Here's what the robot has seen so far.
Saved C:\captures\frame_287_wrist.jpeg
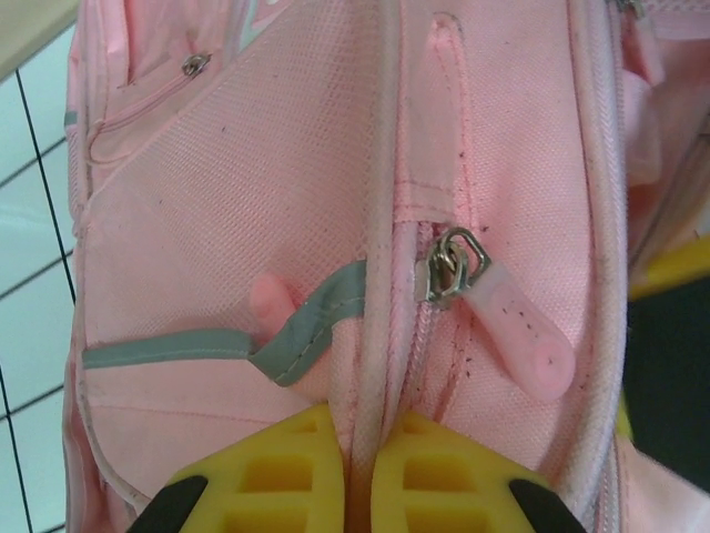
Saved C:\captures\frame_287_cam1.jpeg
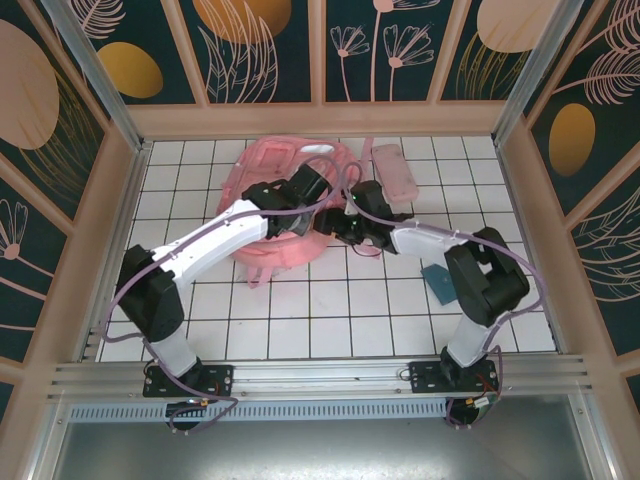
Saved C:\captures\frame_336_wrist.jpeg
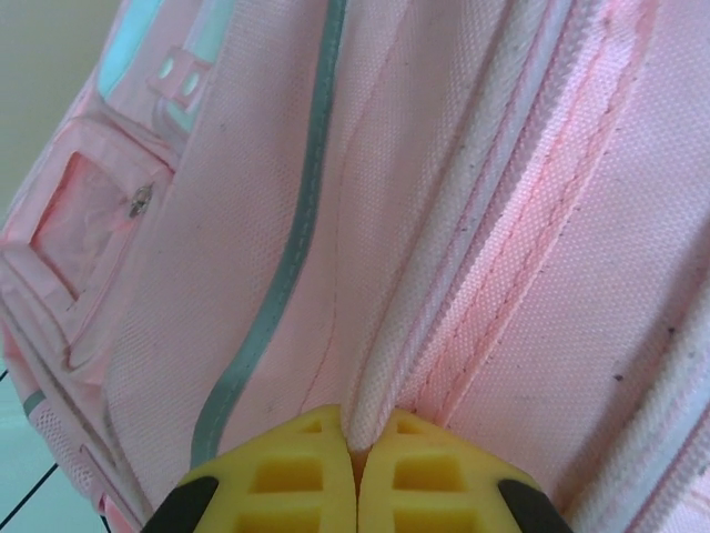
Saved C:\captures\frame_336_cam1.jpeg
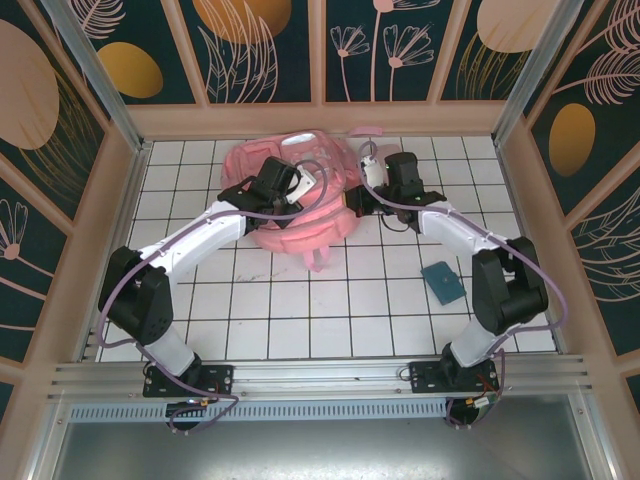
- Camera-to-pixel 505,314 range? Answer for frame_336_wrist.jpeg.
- 3.3 inches
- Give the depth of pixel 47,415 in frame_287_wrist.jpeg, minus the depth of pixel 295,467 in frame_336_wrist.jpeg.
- 11.1 inches
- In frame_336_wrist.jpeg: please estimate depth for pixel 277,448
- 2.9 inches
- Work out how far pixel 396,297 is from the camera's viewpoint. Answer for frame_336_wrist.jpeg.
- 3.2 inches
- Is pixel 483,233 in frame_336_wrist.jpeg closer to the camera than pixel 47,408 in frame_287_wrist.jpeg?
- yes
